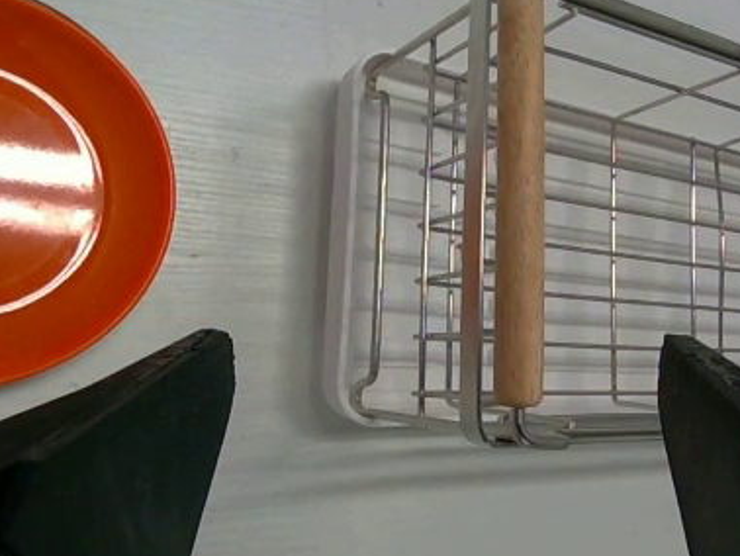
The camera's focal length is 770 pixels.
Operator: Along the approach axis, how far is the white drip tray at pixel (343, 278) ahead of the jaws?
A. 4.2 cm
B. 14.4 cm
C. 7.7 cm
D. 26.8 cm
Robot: B
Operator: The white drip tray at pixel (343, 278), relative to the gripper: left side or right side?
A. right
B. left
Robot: B
